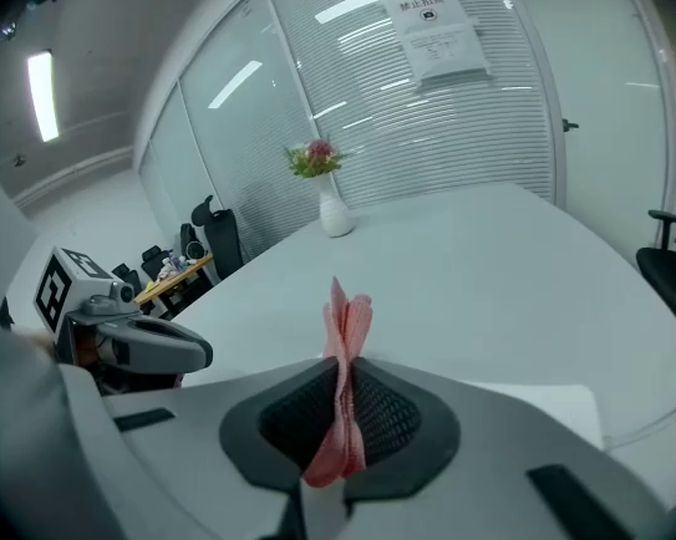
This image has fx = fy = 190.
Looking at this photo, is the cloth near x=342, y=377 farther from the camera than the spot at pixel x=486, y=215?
No
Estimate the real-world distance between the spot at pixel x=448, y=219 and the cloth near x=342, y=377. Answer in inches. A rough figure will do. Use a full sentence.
The actual distance between the spot at pixel x=448, y=219 and the cloth near x=342, y=377 is close to 19 in.
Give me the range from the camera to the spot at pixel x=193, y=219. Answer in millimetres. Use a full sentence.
Looking through the camera, the spot at pixel x=193, y=219 is about 1296 mm away.
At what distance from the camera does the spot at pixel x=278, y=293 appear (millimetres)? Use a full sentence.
From the lens, the spot at pixel x=278, y=293 is about 400 mm away.
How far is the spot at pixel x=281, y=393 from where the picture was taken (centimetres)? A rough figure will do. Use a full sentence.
From where the picture was taken, the spot at pixel x=281, y=393 is about 6 cm away.
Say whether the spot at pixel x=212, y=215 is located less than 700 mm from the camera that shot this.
No
